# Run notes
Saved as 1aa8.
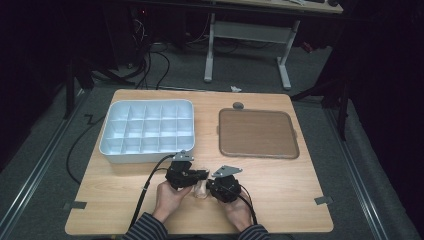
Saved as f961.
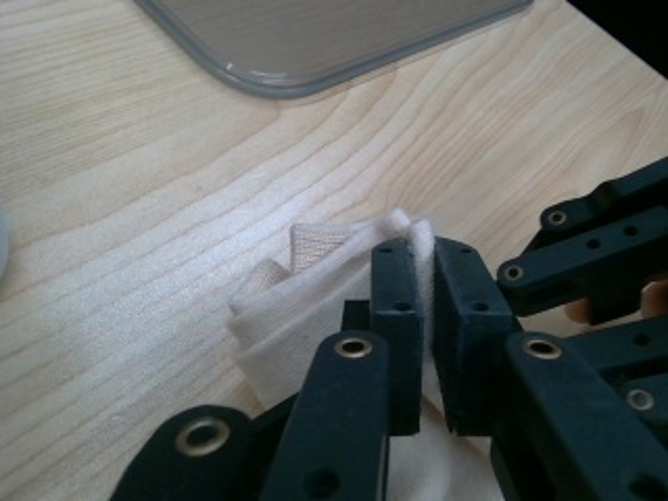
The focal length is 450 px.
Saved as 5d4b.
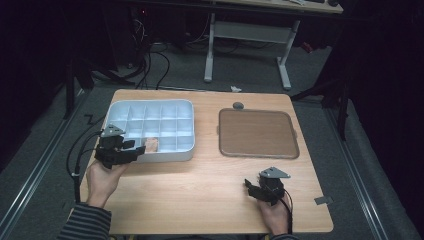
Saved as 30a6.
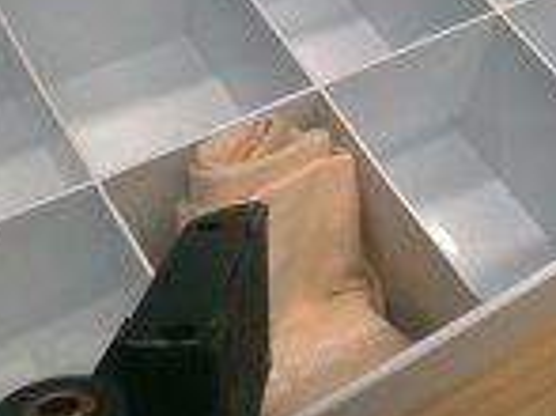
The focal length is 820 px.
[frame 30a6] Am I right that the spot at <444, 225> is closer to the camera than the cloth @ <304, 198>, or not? no
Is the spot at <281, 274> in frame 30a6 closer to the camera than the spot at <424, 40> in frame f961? yes
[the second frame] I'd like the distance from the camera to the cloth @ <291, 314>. 10.5 centimeters
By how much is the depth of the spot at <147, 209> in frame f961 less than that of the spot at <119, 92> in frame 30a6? 11.9 centimeters
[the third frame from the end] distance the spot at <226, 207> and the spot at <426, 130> 11.3 centimeters
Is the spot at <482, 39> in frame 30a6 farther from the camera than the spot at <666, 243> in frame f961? yes
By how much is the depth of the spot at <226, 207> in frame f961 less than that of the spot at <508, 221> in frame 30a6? 9.0 centimeters
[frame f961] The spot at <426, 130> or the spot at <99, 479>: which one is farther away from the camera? the spot at <426, 130>
